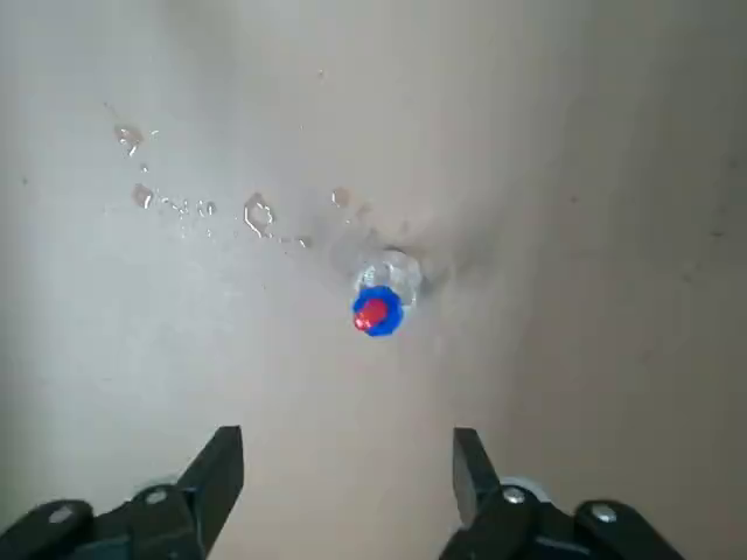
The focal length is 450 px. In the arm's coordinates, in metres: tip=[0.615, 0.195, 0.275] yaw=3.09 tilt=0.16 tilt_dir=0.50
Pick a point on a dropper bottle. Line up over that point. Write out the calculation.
Dropper bottle: pixel (382, 301)
Spot straight below the gripper: (396, 313)
Offset right in the image ≈ -0.009 m
Offset up in the image ≈ 0.009 m
Image right, in the arm's axes = (cos(yaw), sin(yaw)) = (cos(3.09), sin(3.09)) = (-0.999, 0.052)
Image up, in the arm's axes = (-sin(yaw), cos(yaw)) = (-0.052, -0.999)
Move = offset right * image right + offset up * image up = -0.009 * (-0.999, 0.052) + 0.009 * (-0.052, -0.999) = (0.009, -0.009) m
New position = tip + move = (0.615, 0.195) + (0.009, -0.009) = (0.624, 0.186) m
Length of the move = sqrt(0.009^2 + (-0.009)^2) = 0.013 m
Lined up before moving (within 0.02 m)? 0.013 < 0.02, so yes
